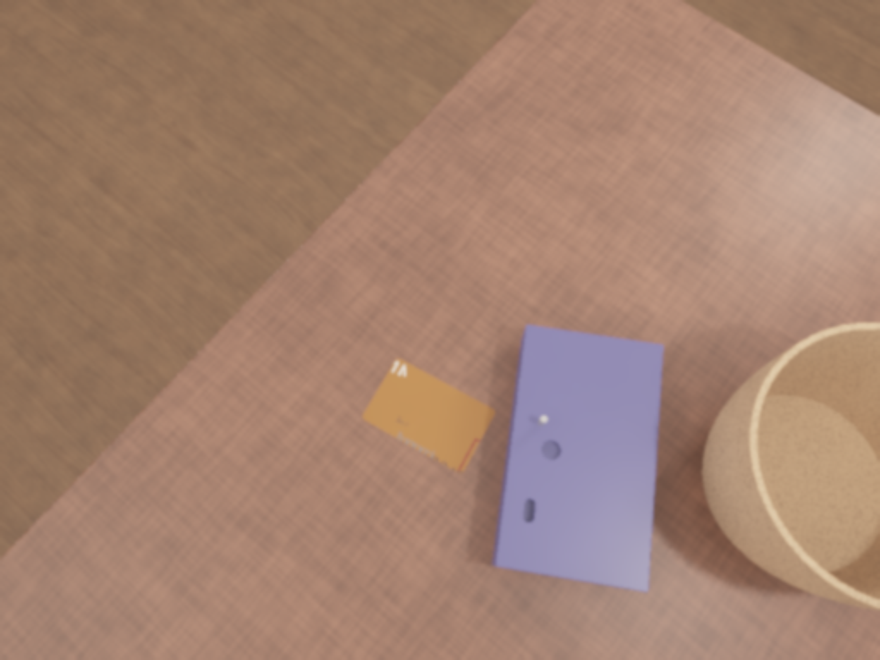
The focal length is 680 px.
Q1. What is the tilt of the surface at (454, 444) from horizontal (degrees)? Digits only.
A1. 0

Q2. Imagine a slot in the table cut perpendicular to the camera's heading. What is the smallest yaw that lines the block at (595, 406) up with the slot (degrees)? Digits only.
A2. 81

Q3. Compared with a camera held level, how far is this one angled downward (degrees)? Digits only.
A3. 72

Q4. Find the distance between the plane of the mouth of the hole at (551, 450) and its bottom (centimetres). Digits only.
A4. 0.5

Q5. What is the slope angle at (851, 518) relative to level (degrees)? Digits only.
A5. 0

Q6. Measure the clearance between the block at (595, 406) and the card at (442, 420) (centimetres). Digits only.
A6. 1.2

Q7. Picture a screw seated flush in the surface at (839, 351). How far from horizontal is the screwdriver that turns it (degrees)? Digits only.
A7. 4

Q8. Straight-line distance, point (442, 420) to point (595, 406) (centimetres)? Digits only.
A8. 11.2

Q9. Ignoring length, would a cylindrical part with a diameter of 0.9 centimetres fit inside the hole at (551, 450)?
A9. yes

